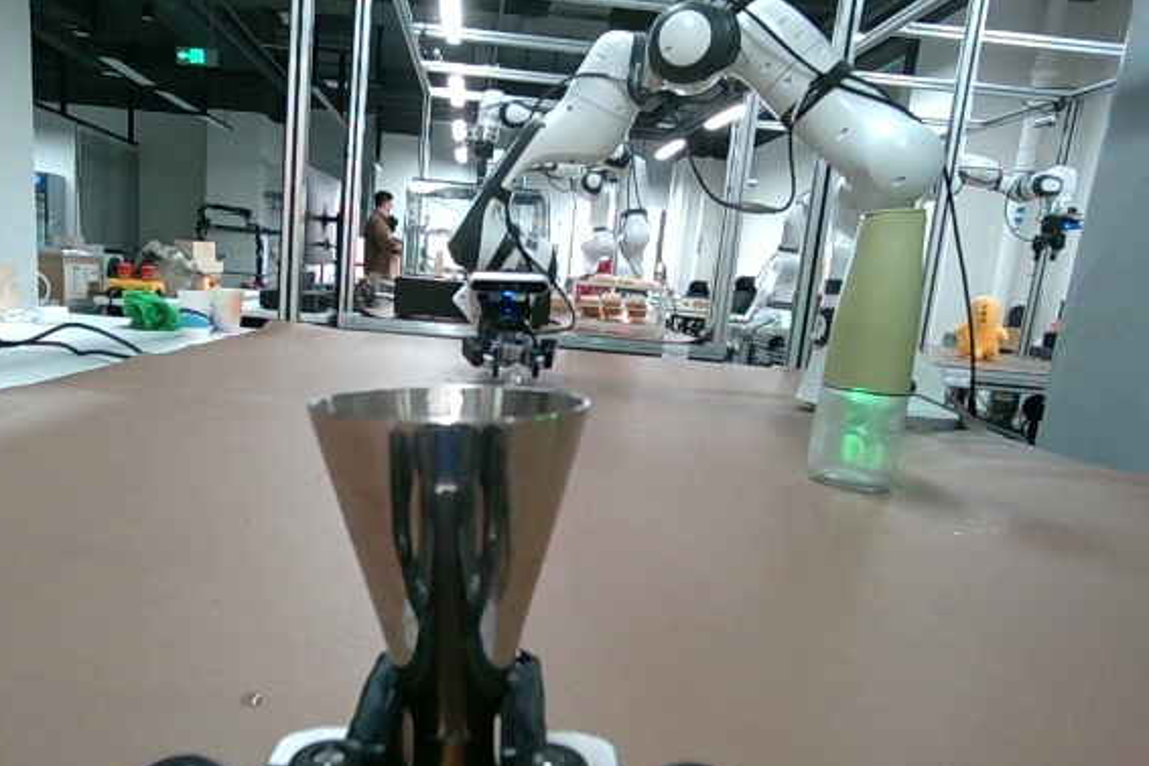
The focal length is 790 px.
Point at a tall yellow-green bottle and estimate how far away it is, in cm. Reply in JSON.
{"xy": [861, 405], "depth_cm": 66.4}
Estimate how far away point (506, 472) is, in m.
0.118
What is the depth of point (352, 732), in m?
0.131
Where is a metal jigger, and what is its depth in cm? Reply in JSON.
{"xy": [447, 472], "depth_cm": 11.5}
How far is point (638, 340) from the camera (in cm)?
244.7
